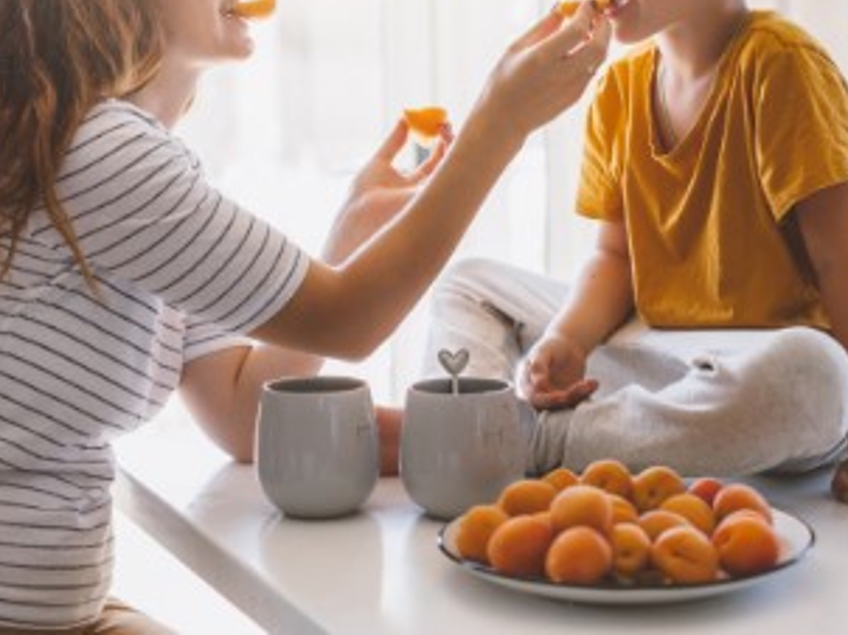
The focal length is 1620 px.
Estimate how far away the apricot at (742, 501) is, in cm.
100.1
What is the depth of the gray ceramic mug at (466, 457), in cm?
112.5
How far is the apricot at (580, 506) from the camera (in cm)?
95.2
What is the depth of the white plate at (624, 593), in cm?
92.5
